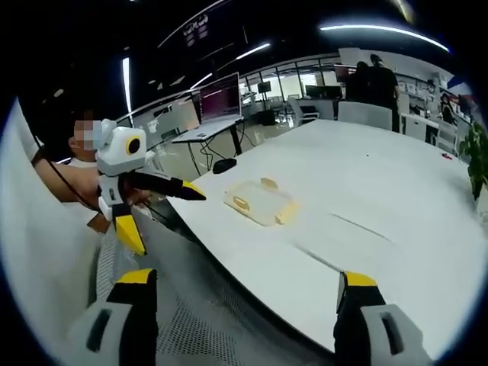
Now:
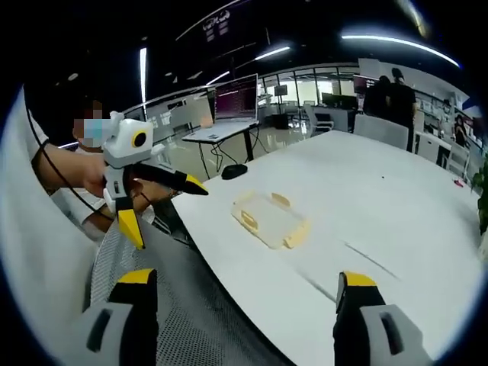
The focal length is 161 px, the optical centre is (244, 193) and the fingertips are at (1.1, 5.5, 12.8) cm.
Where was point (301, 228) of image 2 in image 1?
[290, 206]
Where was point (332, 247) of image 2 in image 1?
[321, 219]
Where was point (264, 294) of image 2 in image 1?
[261, 268]
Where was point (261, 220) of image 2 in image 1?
[252, 202]
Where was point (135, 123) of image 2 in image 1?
[127, 130]
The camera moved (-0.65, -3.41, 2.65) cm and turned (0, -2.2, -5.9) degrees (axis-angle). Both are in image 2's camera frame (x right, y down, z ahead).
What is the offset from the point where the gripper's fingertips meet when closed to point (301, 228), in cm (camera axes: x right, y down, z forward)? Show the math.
Same point in image 1: (290, 206)
Lens distortion: too large to triangulate
Depth ≈ 31.8 cm
Right of the camera ≈ 11.9 cm
Down from the camera ≈ 7.5 cm
From the fingertips = (right, down, depth) - fingertips = (11.9, 7.5, 31.8) - (1.1, 5.5, 12.8) = (10.8, 2.0, 19.0) cm
Between the fingers? no
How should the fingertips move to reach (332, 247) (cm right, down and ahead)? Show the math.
Same point in image 1: (321, 219)
Lens distortion: too large to triangulate
Depth ≈ 26.1 cm
Right of the camera ≈ 16.6 cm
Down from the camera ≈ 10.3 cm
From the fingertips = (right, down, depth) - fingertips = (16.6, 10.3, 26.1) - (1.1, 5.5, 12.8) = (15.5, 4.8, 13.3) cm
Between the fingers? no
